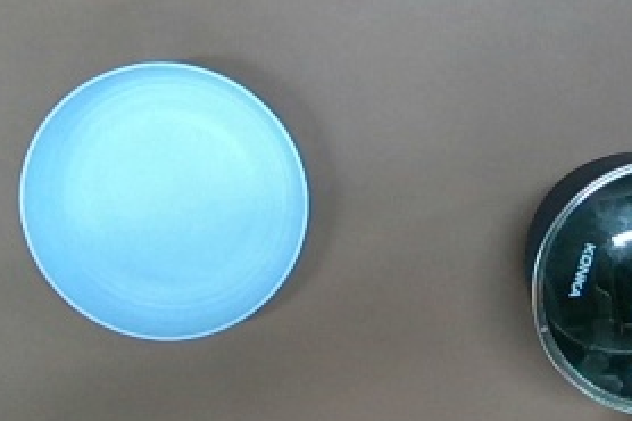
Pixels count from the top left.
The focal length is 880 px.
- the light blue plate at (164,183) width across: 20 cm.
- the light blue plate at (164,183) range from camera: 64 cm.
